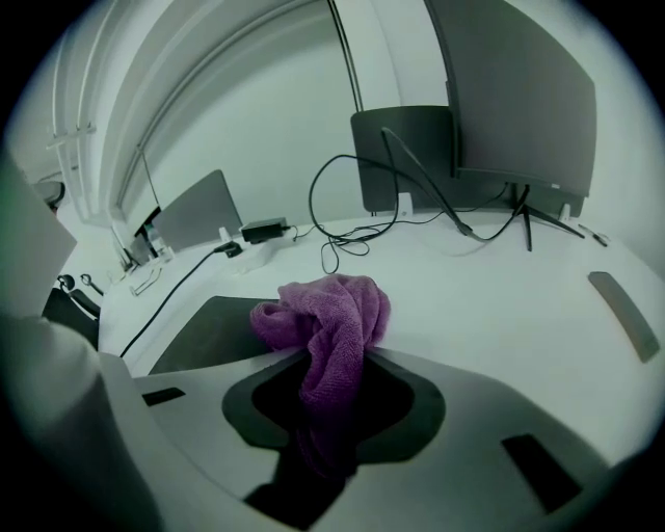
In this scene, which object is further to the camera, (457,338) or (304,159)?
(304,159)

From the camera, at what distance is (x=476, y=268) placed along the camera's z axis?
17.1cm

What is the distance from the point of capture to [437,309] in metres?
0.140

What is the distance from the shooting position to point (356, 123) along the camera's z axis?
277 mm

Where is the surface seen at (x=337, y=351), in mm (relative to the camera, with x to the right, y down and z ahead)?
(1, 52, 88)

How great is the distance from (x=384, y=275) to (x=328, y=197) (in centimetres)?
56.0

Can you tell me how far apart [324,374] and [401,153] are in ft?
1.352

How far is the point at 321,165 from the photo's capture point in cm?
58.4

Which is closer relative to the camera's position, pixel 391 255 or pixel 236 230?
pixel 391 255

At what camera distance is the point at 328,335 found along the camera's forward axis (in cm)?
9.8

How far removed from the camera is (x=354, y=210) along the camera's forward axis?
66.7cm

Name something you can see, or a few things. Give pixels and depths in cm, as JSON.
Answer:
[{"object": "cloth", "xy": [326, 327], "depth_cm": 10.0}]

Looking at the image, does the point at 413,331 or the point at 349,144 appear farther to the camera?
the point at 349,144

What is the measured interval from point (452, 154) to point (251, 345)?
342 mm

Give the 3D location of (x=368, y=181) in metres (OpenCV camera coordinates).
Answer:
(0.078, -0.204, 0.349)

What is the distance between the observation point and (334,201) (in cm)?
66.0

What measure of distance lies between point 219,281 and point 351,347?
31.3cm

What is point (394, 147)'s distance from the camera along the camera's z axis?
0.290m
